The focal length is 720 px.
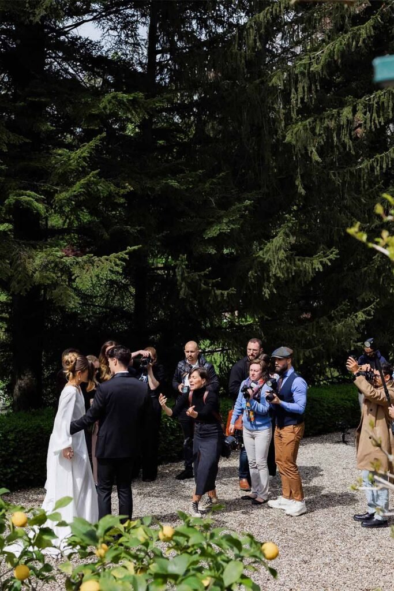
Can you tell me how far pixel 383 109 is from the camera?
41.4 ft

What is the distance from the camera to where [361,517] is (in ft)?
26.1

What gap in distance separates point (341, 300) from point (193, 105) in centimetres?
471

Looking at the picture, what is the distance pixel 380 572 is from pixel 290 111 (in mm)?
8744

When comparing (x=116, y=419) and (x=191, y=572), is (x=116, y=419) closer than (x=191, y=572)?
No

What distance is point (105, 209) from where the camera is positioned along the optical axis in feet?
38.1

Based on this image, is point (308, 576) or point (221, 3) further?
point (221, 3)

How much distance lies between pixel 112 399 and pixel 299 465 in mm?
5110

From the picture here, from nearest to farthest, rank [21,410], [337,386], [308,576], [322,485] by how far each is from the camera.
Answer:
[308,576] < [322,485] < [21,410] < [337,386]

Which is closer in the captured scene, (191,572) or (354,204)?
(191,572)

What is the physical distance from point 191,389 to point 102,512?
1955mm

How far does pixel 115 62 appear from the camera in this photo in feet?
42.4

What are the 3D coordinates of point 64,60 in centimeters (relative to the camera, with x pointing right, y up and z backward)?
(-228, 404, -1246)

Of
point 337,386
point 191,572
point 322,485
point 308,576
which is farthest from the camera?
point 337,386

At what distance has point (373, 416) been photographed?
7.79m

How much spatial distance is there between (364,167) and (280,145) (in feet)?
5.29

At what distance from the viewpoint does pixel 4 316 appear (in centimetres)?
1301

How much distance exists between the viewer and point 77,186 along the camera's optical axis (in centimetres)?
946

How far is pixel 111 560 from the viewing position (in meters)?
2.85

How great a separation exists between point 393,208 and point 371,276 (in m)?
1.38

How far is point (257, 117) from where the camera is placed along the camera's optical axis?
12.6 metres

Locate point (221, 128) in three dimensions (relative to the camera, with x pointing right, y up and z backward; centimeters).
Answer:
(45, 307, -1332)

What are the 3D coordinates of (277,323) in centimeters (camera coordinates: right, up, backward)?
(142, -49, -1270)
